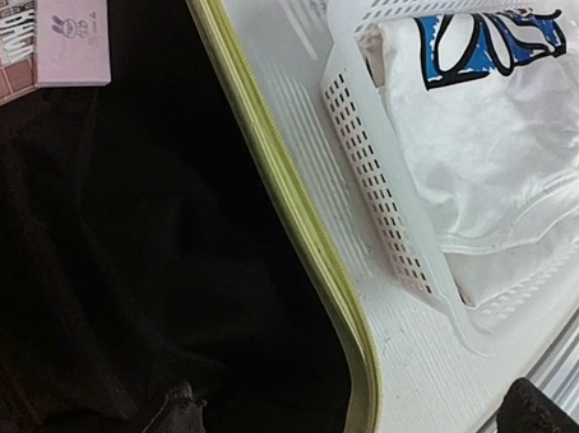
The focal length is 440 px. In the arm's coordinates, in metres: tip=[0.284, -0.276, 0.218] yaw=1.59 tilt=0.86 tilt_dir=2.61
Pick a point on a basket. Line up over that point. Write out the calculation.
Basket: pixel (380, 152)
Where the gripper would land: (194, 331)
Error right in the image ≈ 0.080 m
Error up in the image ≈ 0.106 m
Image right, in the arm's axes = (cos(yaw), sin(yaw)) = (cos(1.59), sin(1.59)) = (-0.019, 1.000)
Image up, in the arm's axes = (-sin(yaw), cos(yaw)) = (-1.000, -0.019)
Move = error right × image right + error up × image up = 0.080 × (-0.019, 1.000) + 0.106 × (-1.000, -0.019) = (-0.108, 0.078) m
Target = tip + move = (0.284, -0.276) + (-0.108, 0.078) = (0.176, -0.198) m
Length of the move = √((-0.108)² + 0.078²) = 0.133 m
Already lined up (within 0.02 m)? 0.133 ≥ 0.02, so no
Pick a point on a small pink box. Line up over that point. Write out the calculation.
Small pink box: pixel (74, 29)
Where the gripper would land: (194, 331)
Error right in the image ≈ -0.105 m
Error up in the image ≈ 0.180 m
Image right, in the arm's axes = (cos(yaw), sin(yaw)) = (cos(1.59), sin(1.59)) = (-0.019, 1.000)
Image up, in the arm's axes = (-sin(yaw), cos(yaw)) = (-1.000, -0.019)
Move = error right × image right + error up × image up = -0.105 × (-0.019, 1.000) + 0.180 × (-1.000, -0.019) = (-0.178, -0.108) m
Target = tip + move = (0.284, -0.276) + (-0.178, -0.108) = (0.106, -0.384) m
Length of the move = √((-0.178)² + (-0.108)²) = 0.208 m
Already lined up (within 0.02 m)? 0.208 ≥ 0.02, so no
